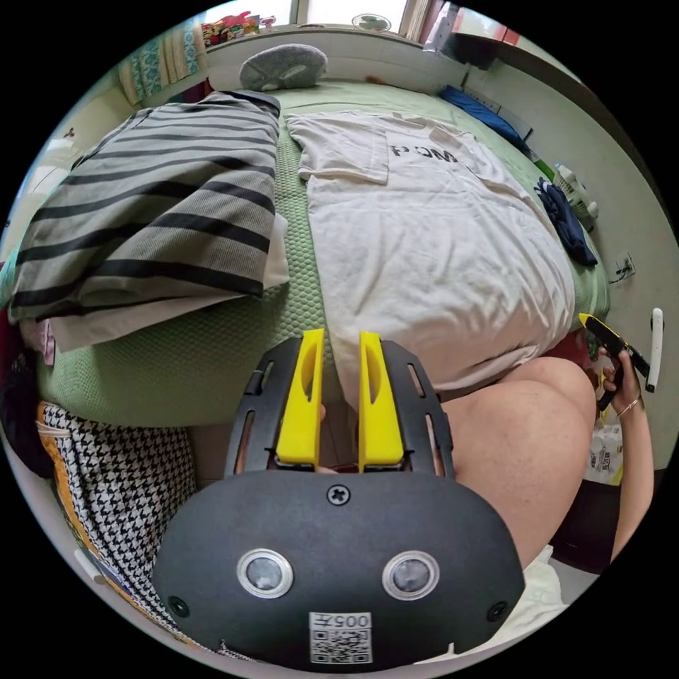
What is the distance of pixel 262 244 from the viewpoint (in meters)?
0.167

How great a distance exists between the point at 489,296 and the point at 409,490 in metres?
0.314

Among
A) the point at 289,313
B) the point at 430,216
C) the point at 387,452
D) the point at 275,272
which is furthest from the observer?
the point at 430,216

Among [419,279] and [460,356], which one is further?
[460,356]

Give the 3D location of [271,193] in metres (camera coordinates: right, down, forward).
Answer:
(-0.072, -0.156, 0.165)

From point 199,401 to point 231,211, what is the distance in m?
0.249

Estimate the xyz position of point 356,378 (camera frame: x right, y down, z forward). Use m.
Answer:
(0.018, 0.043, 0.248)

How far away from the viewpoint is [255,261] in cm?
16.5

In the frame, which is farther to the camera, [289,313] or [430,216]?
[430,216]

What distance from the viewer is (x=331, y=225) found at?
0.824 feet

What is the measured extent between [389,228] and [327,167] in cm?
17.3

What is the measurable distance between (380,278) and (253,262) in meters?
0.153

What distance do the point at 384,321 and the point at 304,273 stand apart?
11.7 cm

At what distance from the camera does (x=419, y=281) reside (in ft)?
0.798

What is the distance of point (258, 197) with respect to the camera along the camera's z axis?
153 millimetres

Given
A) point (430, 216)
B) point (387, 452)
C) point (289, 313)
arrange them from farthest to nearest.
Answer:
point (430, 216), point (289, 313), point (387, 452)

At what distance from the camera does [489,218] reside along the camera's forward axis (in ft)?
0.917

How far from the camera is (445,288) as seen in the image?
244 millimetres

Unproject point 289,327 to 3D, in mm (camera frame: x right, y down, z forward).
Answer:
(-63, -21, 238)

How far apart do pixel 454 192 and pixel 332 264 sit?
0.319 m

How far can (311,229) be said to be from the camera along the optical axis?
246 millimetres

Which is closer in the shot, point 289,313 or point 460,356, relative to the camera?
point 289,313

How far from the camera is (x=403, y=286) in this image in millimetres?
242
